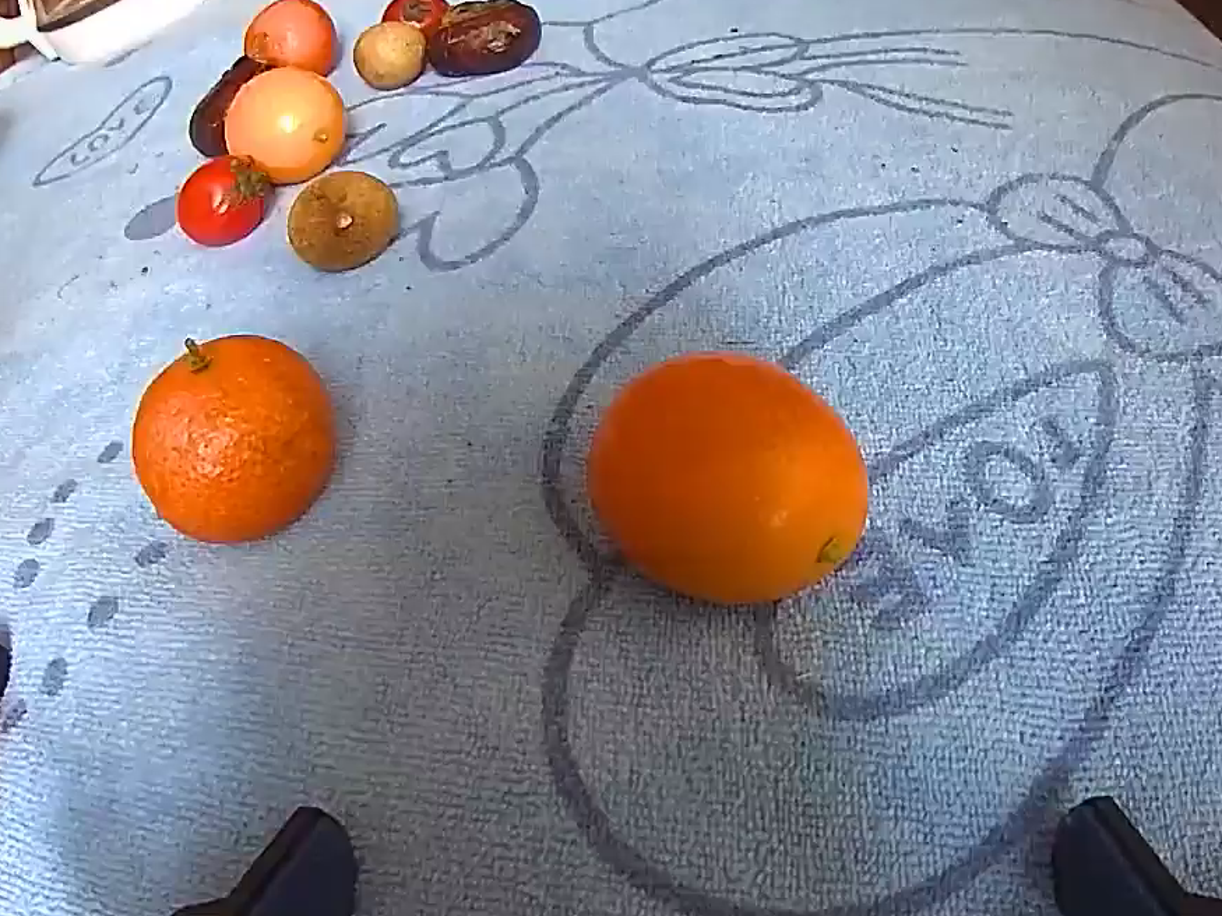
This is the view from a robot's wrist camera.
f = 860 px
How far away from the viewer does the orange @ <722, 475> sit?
Approx. 4.5in.

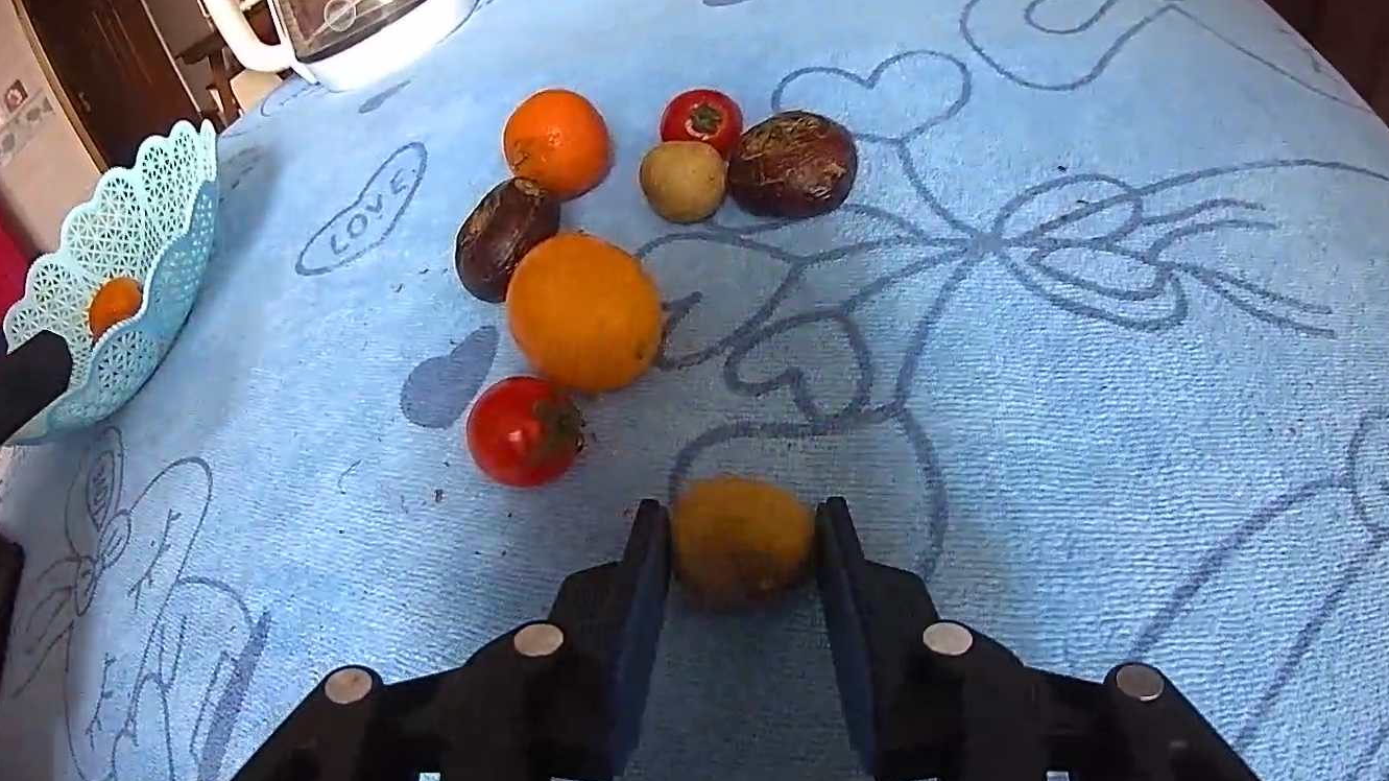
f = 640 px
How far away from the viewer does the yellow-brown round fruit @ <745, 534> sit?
Approx. 4.3in.

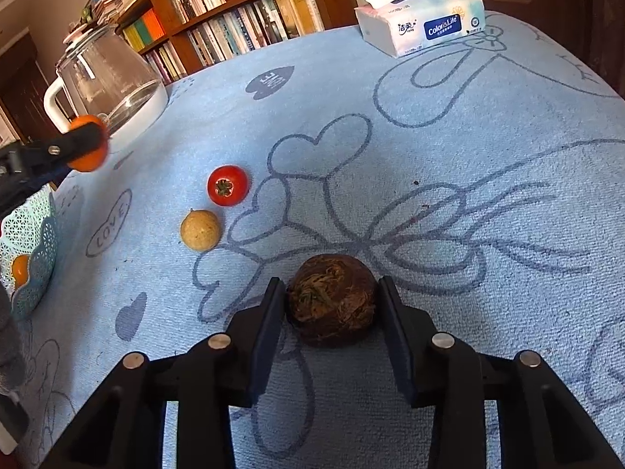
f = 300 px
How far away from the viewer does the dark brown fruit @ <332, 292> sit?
Approx. 4.1in.

